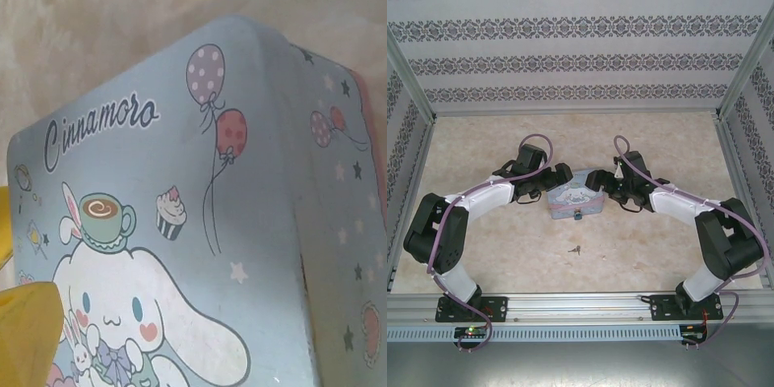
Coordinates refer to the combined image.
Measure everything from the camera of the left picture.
The side-to-side move that centers the gripper on the lid near 196,210 is 0.9 cm left.
The lid near 196,210 lies ahead of the gripper tips, along the gripper axis, by 2.3 cm.
